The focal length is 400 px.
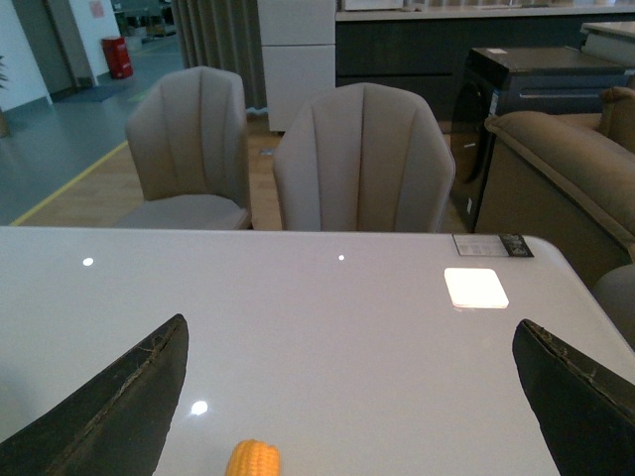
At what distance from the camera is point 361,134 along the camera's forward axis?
1.003 metres

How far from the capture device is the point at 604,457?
7.2 centimetres

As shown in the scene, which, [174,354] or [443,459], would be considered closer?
[174,354]

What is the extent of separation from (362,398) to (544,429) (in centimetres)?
42.5

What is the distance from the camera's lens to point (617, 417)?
69 mm

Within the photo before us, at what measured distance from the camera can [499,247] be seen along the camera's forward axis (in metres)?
0.777

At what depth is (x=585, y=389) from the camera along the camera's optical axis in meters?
0.076

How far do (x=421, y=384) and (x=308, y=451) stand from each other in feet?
0.557

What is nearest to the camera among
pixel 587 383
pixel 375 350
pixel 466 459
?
pixel 587 383

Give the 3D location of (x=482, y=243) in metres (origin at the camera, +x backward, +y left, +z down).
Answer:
(-0.796, -0.333, 0.001)

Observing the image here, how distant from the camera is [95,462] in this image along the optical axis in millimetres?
65

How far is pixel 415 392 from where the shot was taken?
49.4 cm

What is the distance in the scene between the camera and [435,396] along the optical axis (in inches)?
19.27

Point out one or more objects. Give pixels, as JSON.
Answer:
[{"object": "sofa", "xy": [557, 170]}]

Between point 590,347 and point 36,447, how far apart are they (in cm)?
66.5

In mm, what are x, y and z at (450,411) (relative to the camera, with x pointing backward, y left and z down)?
(-470, -159, 202)

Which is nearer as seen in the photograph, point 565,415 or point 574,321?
point 565,415

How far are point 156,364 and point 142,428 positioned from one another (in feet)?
0.041
